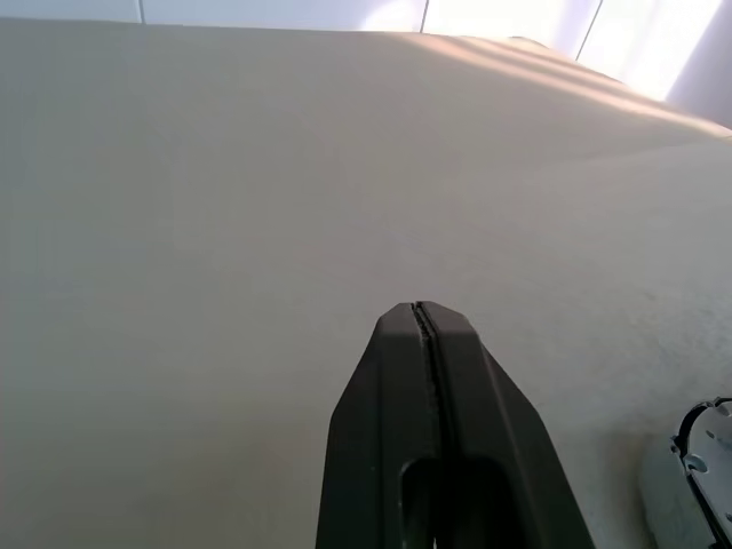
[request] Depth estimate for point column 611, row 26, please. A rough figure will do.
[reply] I'd estimate 870 mm.
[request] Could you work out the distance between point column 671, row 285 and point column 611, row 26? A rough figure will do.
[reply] 805 mm or so.
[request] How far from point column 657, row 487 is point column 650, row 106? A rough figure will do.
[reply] roughly 651 mm
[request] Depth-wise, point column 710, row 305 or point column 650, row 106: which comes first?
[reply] point column 710, row 305
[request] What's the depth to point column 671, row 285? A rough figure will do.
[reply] Close to 299 mm.
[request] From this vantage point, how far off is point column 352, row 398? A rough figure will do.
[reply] Point column 352, row 398 sits about 67 mm away.
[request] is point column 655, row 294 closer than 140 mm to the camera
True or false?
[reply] false
